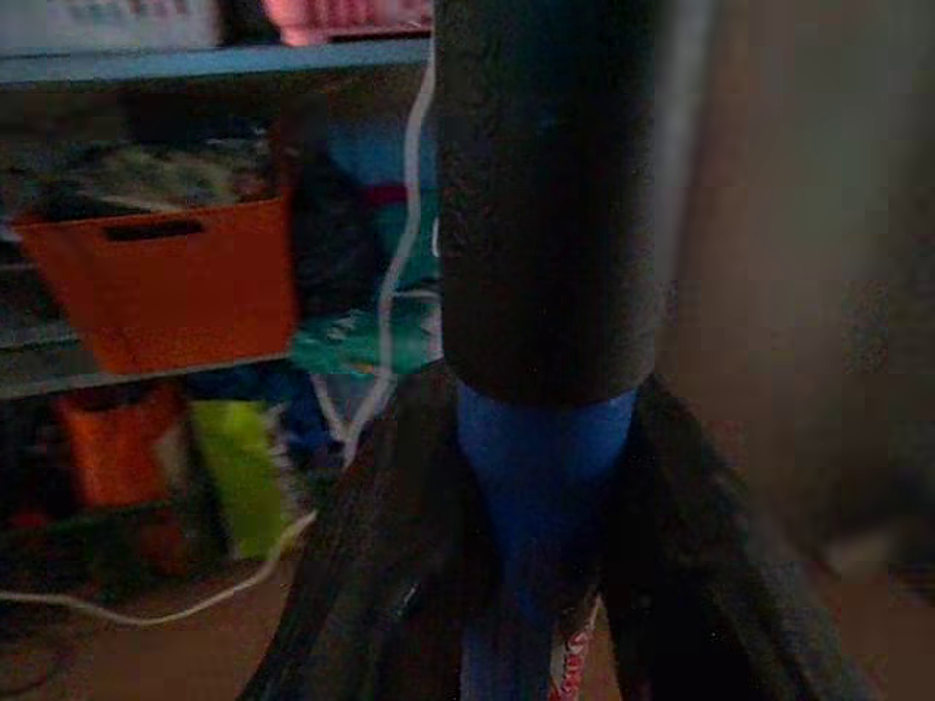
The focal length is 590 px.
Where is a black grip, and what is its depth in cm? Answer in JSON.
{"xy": [552, 285], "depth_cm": 5.5}
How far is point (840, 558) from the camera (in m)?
0.972
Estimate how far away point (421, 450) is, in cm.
6.6
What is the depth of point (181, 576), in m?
0.932
